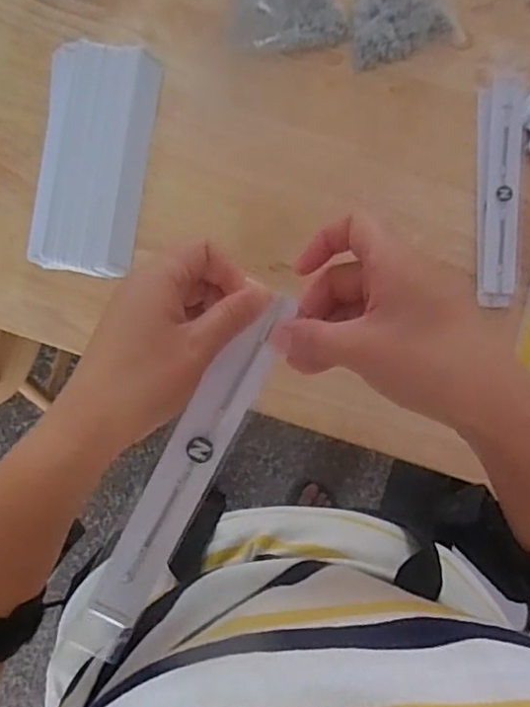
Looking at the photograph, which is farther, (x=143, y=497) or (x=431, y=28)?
(x=431, y=28)

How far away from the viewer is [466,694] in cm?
21.4

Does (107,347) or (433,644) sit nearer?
(433,644)

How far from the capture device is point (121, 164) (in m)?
0.58

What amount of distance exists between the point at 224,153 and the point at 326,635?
1.578ft

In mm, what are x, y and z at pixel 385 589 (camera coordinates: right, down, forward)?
(65, 128, 335)

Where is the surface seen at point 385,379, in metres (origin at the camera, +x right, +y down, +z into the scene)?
(0.056, 0.013, 0.296)

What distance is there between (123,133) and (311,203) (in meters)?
0.19

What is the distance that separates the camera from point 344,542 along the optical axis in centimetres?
43.8

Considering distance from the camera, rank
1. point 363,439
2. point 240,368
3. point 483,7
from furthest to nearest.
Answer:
1. point 483,7
2. point 363,439
3. point 240,368

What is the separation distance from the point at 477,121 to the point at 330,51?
154mm

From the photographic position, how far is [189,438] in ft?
1.11

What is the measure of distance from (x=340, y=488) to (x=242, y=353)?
0.98m

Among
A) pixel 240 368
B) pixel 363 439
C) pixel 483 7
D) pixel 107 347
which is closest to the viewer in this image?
pixel 107 347

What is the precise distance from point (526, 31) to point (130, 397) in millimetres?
584

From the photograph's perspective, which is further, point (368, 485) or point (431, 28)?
point (368, 485)

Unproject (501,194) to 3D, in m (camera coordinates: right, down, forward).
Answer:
(0.219, -0.146, 0.616)

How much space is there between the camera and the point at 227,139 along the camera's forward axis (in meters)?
0.62

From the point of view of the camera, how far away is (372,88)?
0.63m

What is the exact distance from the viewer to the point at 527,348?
1.972 feet

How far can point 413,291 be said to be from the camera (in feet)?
0.94

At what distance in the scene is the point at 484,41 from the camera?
0.64 m

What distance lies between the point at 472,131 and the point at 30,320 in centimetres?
45.6
